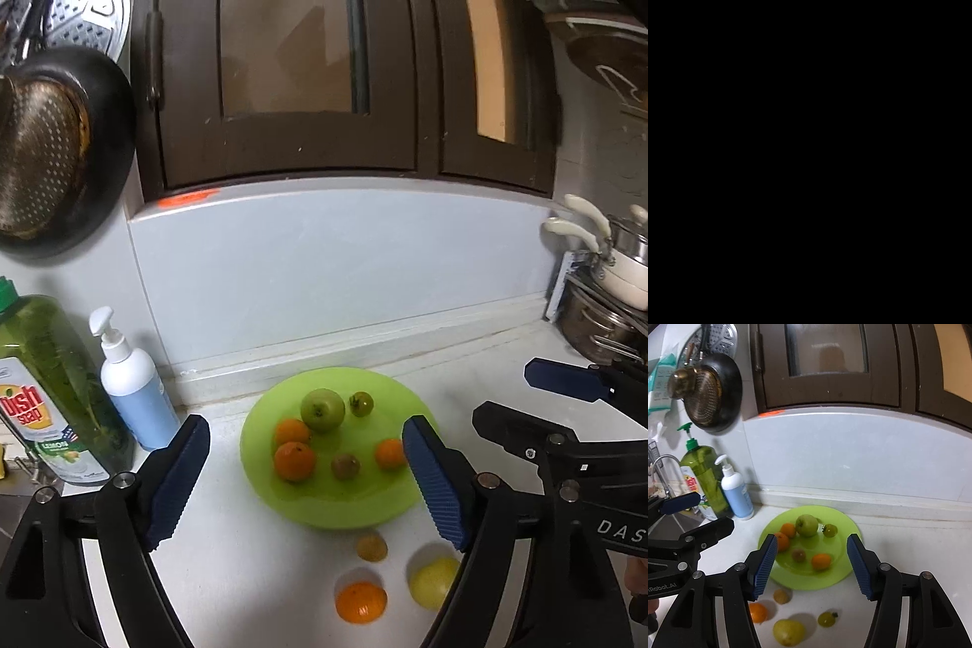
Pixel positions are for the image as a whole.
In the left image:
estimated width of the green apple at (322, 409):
5 cm
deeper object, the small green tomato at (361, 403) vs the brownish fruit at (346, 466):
The small green tomato
